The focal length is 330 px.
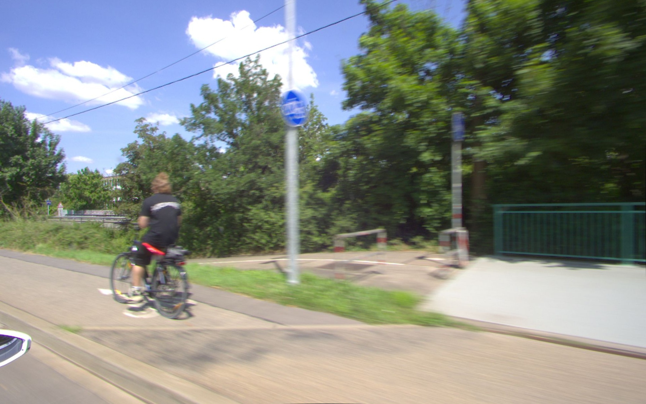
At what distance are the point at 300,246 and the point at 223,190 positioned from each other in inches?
165

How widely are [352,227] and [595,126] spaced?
22.7 feet

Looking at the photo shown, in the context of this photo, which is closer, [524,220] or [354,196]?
[524,220]

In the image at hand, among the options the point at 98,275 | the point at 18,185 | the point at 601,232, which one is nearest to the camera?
the point at 98,275

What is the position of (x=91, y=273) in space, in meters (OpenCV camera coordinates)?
(-4.73, 1.29, 6.74)

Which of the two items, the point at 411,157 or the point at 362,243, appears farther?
the point at 362,243

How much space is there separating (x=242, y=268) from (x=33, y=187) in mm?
13617

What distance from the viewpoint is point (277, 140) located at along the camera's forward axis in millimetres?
14957

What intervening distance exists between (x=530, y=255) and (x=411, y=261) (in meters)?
3.12

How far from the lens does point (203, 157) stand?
16047mm

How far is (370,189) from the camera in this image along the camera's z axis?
11351 millimetres

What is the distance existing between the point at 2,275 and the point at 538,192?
12.6m

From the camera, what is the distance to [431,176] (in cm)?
986

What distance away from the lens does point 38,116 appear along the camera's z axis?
16079 mm

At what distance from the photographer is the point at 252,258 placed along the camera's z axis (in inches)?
511

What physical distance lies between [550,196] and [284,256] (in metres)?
8.08

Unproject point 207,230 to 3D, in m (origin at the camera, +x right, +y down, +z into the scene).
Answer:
(-6.08, 1.15, 17.38)

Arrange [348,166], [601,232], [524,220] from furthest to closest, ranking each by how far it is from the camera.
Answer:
[348,166], [524,220], [601,232]

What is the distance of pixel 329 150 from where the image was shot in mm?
10994

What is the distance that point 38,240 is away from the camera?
10.5m

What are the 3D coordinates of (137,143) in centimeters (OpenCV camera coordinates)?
(-1563, -523, 2781)

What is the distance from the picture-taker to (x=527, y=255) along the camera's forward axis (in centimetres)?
859

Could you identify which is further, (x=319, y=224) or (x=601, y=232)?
(x=319, y=224)
